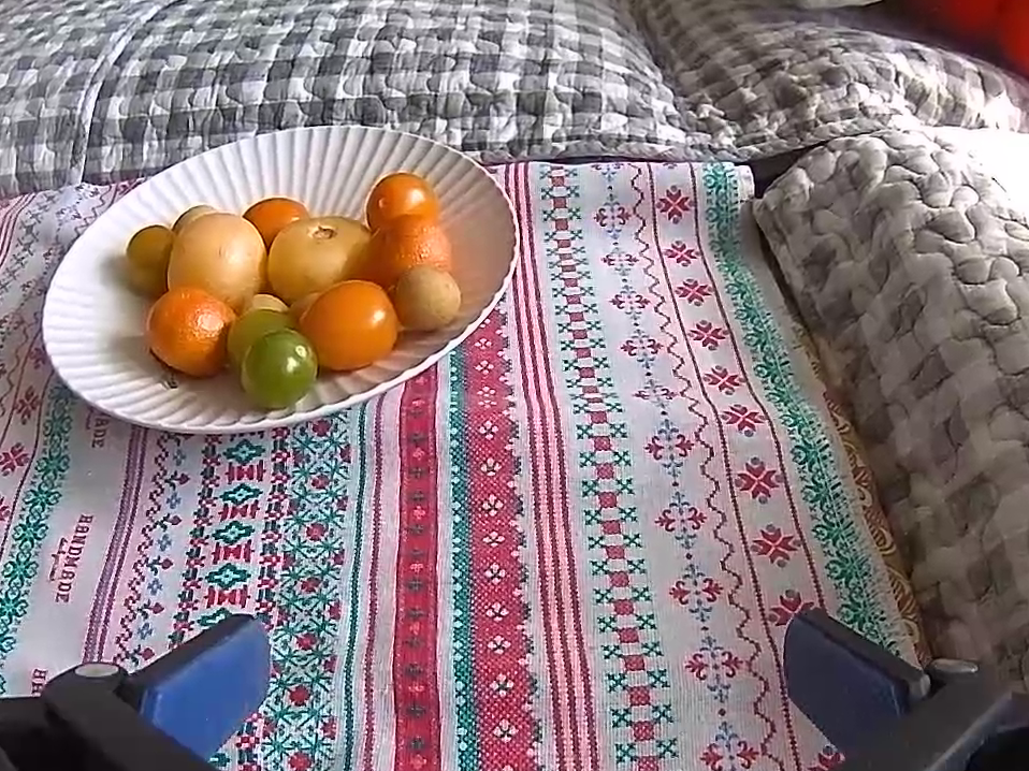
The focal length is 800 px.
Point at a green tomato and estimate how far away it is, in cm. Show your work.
Location: (278, 366)
Edges: (249, 398), (307, 340)
Size in the image = sqrt((307 - 249)^2 + (398 - 340)^2) = 82 px
True size ≈ 2.9 cm
Depth = focal length * true size / size in the image = 800 * 2.9 / 82 = 28.3 cm
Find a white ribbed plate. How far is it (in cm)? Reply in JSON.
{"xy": [327, 168], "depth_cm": 38.7}
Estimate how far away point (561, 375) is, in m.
0.328
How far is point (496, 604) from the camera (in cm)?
26.1
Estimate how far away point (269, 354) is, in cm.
26.4
